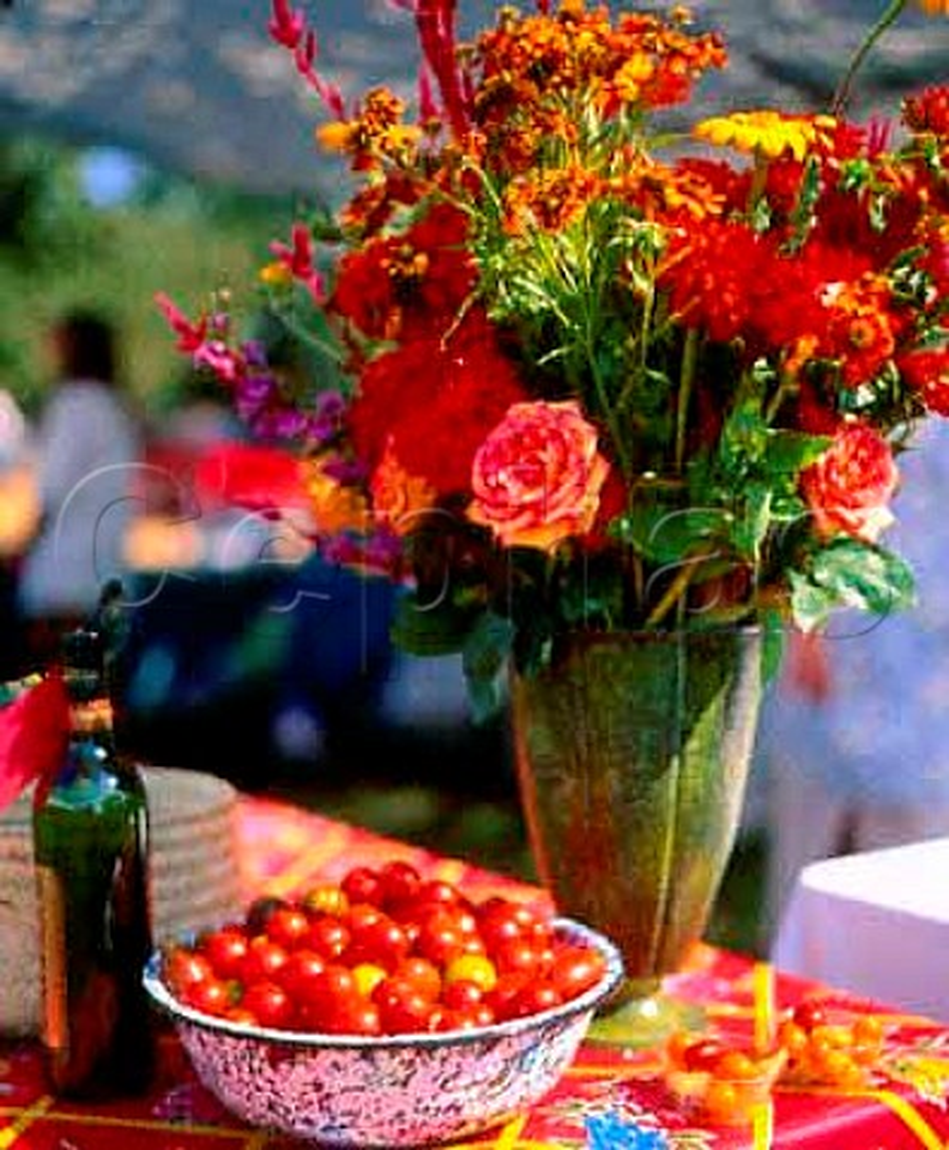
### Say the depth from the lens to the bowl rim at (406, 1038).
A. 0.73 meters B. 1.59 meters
B. 1.59 meters

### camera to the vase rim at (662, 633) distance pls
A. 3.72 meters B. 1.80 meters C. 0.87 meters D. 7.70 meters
B. 1.80 meters

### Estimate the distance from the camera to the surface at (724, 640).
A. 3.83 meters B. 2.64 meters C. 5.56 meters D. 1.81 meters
D. 1.81 meters

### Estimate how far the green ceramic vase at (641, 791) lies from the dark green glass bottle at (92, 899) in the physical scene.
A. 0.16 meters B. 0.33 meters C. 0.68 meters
B. 0.33 meters

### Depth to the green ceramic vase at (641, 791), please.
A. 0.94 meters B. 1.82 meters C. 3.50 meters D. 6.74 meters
B. 1.82 meters

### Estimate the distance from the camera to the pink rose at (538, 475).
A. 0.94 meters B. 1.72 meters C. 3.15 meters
B. 1.72 meters

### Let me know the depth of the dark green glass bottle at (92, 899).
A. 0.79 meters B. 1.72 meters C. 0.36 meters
B. 1.72 meters

